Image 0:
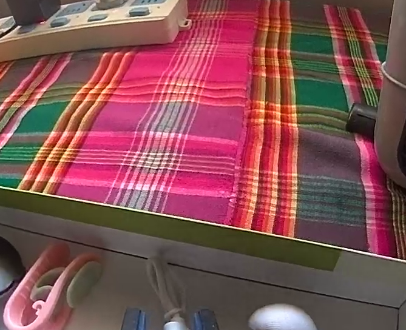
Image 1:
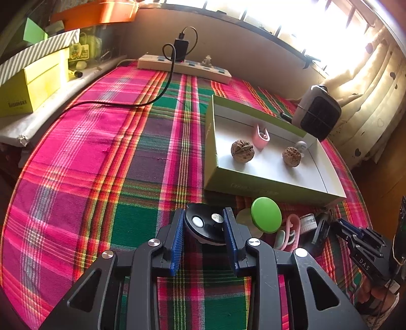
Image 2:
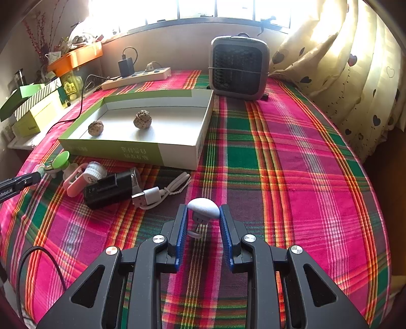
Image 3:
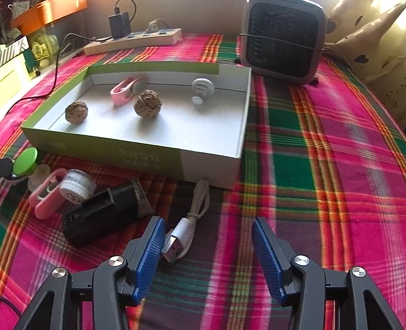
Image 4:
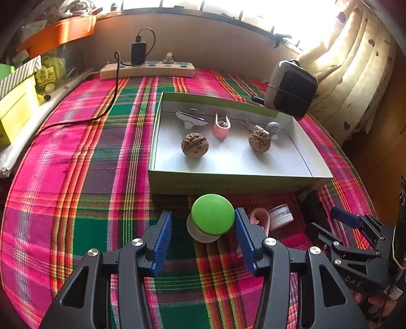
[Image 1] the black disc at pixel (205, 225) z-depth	108 mm
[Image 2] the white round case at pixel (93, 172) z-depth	141 mm
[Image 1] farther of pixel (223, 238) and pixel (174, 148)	pixel (174, 148)
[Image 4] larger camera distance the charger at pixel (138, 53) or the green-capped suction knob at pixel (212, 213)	the charger
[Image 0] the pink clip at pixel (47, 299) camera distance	132 mm
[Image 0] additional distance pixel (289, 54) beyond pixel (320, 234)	119 mm
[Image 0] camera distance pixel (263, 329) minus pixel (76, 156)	-103 mm
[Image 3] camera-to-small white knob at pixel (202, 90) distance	215 mm
